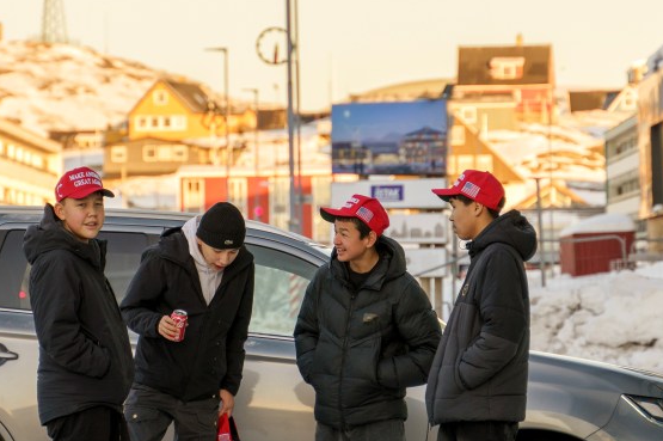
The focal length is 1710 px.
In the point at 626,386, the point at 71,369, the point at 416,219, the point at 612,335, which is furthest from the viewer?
the point at 416,219

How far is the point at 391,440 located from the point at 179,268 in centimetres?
114

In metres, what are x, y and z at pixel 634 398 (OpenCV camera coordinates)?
(1.37, 0.81, 7.81)

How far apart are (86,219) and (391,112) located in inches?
2214

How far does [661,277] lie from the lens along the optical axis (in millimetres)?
26335

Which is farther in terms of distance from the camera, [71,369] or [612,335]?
[612,335]

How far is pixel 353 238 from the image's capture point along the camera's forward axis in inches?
278

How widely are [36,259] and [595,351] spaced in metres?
17.6

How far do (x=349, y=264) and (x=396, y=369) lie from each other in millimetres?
488

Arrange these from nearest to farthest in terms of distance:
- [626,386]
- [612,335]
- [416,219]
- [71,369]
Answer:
[71,369], [626,386], [612,335], [416,219]

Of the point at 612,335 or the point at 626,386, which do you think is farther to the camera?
the point at 612,335

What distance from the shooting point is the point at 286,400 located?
25.0 ft

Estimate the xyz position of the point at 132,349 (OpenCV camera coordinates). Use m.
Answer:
(-0.83, 0.54, 7.08)

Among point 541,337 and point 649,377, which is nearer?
point 649,377

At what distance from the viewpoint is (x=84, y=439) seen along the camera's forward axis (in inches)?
260

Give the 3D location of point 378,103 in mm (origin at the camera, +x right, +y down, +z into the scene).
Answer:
(1730, -4363, 64194)

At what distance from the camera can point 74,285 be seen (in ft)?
21.6

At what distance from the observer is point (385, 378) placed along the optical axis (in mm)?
7052

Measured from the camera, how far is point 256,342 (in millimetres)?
7721

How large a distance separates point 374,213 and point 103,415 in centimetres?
141

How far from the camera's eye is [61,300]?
21.4 ft

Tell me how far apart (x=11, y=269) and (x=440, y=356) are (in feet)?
7.41

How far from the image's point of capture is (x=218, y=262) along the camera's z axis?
23.2 ft
